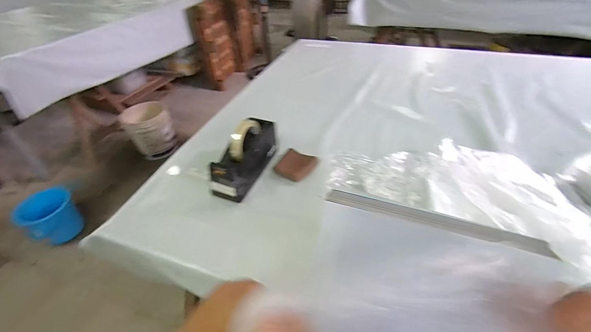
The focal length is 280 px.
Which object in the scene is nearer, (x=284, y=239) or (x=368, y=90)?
(x=284, y=239)

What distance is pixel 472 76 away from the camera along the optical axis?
110.1 cm

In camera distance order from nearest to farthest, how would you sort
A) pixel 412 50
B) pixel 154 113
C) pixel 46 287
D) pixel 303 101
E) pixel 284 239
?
1. pixel 284 239
2. pixel 303 101
3. pixel 412 50
4. pixel 46 287
5. pixel 154 113

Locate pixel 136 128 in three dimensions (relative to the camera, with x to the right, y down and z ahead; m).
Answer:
(-1.167, -0.273, 2.056)

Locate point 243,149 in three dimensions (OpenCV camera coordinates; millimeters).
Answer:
(-118, -36, 632)

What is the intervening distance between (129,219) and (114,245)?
2.41 inches

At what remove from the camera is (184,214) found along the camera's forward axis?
59.2 centimetres

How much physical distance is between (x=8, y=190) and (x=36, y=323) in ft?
3.66

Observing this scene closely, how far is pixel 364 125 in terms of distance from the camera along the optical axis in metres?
0.83

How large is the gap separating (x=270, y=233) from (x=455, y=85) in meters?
0.91

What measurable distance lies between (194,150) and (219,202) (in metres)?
0.22

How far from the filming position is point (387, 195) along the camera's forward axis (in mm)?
589

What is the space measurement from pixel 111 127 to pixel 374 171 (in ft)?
7.85

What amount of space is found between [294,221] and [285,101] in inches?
19.66

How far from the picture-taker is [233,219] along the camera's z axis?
581mm

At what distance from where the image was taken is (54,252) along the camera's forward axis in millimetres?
1584

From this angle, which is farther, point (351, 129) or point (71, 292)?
point (71, 292)

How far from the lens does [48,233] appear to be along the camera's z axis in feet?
5.09

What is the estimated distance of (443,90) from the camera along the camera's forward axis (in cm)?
99.2

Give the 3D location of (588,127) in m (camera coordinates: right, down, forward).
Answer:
(0.857, -0.111, 0.821)

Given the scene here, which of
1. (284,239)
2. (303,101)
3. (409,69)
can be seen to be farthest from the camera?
(409,69)

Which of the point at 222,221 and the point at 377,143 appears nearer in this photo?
the point at 222,221

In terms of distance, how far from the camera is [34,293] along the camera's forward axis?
4.909ft
